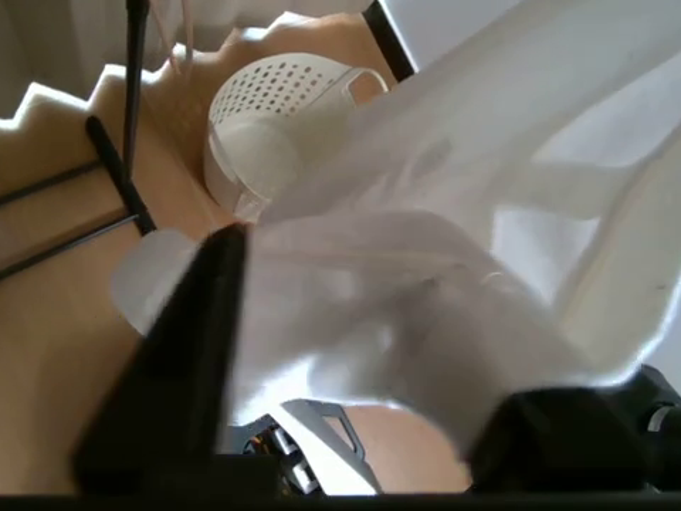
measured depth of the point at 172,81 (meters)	1.30
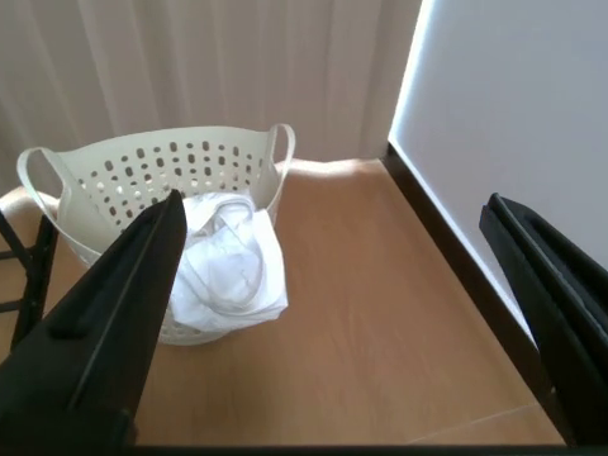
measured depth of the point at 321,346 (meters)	0.88
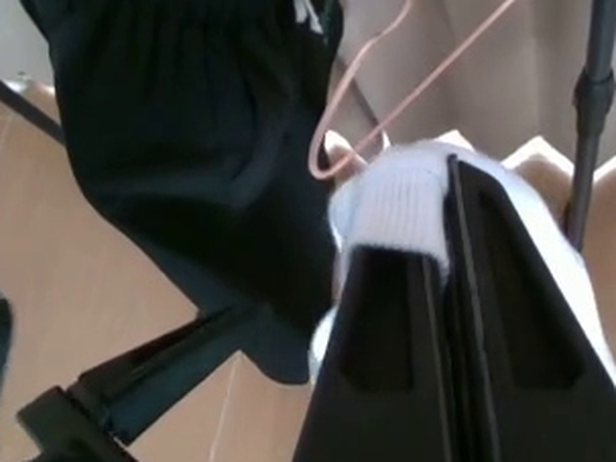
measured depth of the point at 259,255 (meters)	0.64
